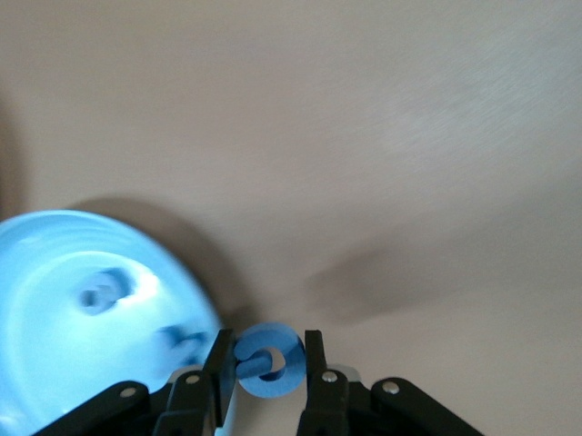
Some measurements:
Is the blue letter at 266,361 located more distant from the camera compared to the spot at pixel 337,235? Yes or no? No
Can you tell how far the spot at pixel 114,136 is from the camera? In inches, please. 8.3 inches
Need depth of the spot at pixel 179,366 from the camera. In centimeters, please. 21.6 centimeters
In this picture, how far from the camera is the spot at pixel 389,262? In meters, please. 0.195 meters
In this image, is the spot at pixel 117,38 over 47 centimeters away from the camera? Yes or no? No
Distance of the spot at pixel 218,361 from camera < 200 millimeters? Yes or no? Yes
